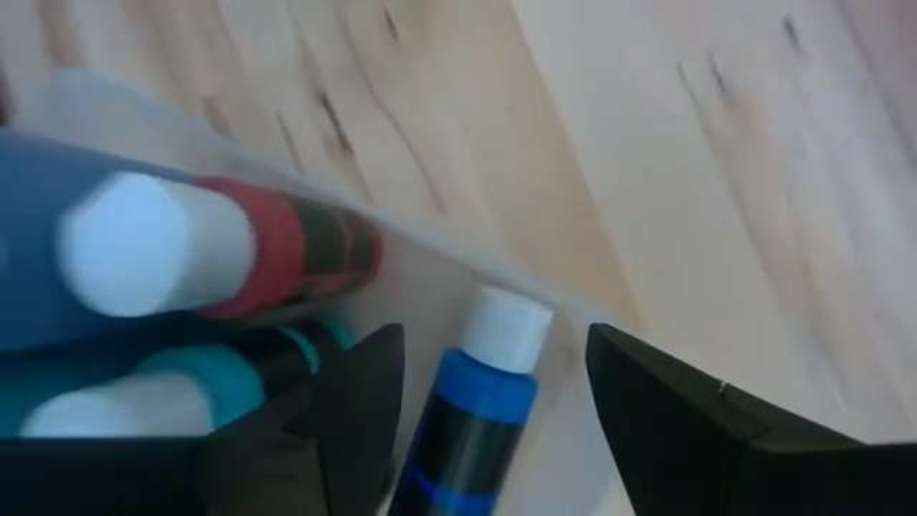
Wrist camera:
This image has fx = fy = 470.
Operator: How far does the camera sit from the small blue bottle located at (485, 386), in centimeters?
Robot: 14.4 centimeters.
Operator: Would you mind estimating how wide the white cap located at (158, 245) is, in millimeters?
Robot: 25 millimeters.
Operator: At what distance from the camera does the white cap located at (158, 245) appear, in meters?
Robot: 0.085 meters.
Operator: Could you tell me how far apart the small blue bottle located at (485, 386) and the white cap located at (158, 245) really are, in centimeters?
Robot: 9.6 centimeters.
